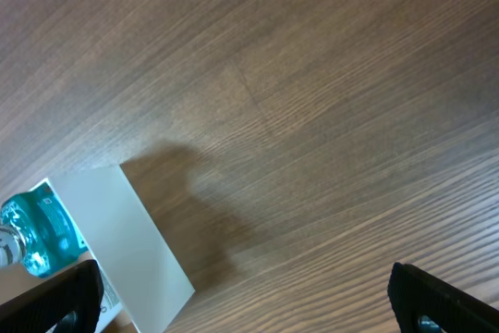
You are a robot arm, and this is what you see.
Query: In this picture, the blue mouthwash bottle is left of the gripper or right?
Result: left
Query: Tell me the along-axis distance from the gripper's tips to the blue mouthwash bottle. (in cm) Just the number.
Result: 12.5
